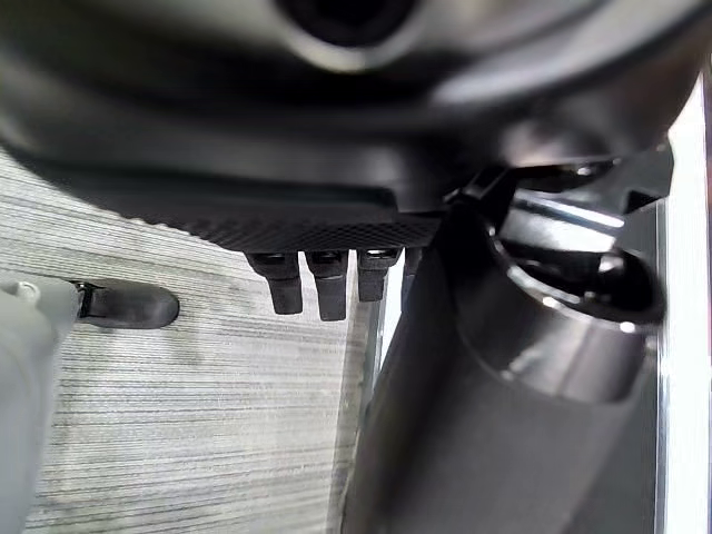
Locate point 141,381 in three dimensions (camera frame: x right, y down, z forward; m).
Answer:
(-0.356, 0.155, 0.527)

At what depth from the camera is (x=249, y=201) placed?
0.064 meters

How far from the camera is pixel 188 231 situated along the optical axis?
82 millimetres

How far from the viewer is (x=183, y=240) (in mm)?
561

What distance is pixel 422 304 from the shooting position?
0.067 m

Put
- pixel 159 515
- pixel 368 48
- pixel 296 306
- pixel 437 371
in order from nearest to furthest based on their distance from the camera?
pixel 368 48, pixel 437 371, pixel 296 306, pixel 159 515

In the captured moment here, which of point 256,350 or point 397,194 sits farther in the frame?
point 256,350

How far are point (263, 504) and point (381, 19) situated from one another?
0.703m

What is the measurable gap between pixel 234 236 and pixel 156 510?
63.4 centimetres

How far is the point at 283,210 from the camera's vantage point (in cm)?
6.8

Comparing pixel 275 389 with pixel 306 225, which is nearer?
pixel 306 225

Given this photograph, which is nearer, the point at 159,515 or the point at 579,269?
the point at 579,269

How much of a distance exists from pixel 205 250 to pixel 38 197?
230 millimetres

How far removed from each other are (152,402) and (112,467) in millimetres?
102

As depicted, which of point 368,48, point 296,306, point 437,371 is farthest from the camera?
point 296,306

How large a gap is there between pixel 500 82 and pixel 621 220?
0.032m

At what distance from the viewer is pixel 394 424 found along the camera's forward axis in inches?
2.85

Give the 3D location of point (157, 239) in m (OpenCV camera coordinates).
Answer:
(-0.344, -0.066, 0.547)

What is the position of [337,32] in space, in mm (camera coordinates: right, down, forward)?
(-4, -30, 41)

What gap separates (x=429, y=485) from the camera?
0.221 ft

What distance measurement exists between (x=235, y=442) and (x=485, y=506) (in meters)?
0.607

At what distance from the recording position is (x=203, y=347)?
56.4 cm

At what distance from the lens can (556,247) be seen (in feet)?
0.196
